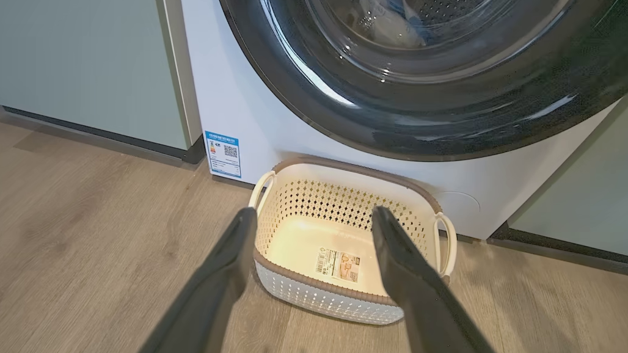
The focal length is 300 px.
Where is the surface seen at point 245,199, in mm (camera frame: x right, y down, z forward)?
(-149, 51, 655)

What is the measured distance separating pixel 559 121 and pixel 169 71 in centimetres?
54.9

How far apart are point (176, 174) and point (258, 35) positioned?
0.437m

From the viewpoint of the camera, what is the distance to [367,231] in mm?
605

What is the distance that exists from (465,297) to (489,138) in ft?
1.062

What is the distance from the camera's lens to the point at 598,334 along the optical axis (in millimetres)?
525

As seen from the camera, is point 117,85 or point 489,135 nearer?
point 489,135

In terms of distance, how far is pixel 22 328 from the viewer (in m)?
0.445

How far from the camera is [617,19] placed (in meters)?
0.268

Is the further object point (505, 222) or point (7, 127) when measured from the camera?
point (7, 127)

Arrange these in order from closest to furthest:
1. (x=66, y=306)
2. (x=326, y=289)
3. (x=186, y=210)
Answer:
(x=326, y=289), (x=66, y=306), (x=186, y=210)

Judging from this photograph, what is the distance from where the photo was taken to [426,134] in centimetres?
40.9

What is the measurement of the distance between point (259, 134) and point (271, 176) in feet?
0.293

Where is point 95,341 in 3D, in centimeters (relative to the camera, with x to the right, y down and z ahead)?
(-33.2, 25.1, 44.5)

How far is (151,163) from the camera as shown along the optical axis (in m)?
0.702

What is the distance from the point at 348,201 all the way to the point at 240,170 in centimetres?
22.9

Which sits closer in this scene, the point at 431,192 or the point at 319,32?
the point at 319,32

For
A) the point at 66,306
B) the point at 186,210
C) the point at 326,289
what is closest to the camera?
the point at 326,289

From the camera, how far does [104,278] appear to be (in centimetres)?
51.1

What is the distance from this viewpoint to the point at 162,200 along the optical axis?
0.633 meters

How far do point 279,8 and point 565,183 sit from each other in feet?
1.651

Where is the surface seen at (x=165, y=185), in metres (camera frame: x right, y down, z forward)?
(-0.329, 0.020, 0.662)

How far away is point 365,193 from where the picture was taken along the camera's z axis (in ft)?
1.819
